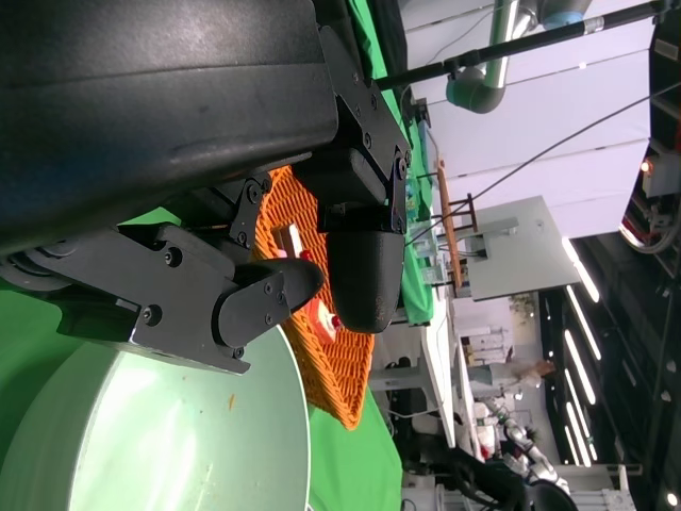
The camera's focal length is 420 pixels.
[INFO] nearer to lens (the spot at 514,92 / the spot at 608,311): The spot at 514,92
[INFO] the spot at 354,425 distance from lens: 0.5 meters
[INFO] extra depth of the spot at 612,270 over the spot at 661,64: 1.7 meters
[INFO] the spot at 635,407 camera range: 5.1 meters
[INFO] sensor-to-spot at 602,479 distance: 4.8 meters
